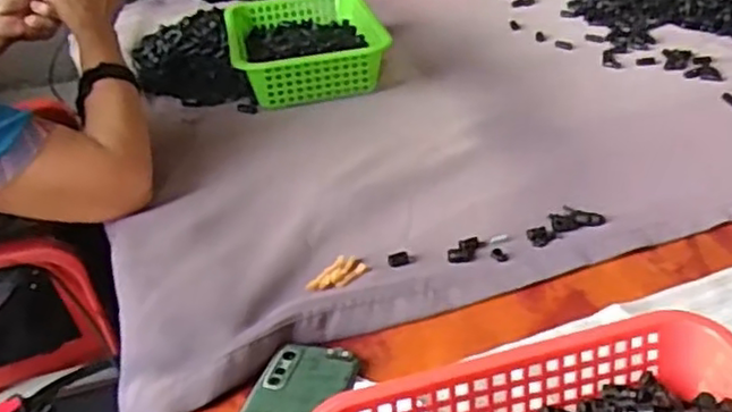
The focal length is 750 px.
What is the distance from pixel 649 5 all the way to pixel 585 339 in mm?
881

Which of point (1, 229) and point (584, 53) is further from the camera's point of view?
point (584, 53)

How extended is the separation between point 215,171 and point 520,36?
562mm

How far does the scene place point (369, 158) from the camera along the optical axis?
860 millimetres

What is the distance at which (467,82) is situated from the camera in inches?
40.50

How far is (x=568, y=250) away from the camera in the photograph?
702mm

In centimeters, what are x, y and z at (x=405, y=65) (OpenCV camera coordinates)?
(5.9, -21.1, 111.8)

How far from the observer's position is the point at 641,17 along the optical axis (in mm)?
1183

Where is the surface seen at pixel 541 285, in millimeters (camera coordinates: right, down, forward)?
(160, 72, 672)

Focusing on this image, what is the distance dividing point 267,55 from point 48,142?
358 mm

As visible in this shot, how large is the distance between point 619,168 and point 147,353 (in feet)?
1.741

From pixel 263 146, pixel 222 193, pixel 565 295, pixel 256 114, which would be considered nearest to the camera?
pixel 565 295

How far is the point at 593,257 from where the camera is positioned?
0.691 metres

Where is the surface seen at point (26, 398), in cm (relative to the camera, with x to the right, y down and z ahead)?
(-38.4, 21.8, 86.4)

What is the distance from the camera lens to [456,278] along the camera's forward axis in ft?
2.234

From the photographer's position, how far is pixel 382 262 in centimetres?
71.9

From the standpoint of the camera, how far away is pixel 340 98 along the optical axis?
1011 millimetres

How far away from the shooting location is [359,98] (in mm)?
1010

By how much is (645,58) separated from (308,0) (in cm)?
52.9

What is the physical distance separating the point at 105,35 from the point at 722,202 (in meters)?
0.729

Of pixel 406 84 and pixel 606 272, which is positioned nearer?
pixel 606 272

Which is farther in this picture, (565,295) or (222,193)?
(222,193)

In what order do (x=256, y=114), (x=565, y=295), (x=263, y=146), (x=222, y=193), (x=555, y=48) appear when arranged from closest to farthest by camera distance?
1. (x=565, y=295)
2. (x=222, y=193)
3. (x=263, y=146)
4. (x=256, y=114)
5. (x=555, y=48)
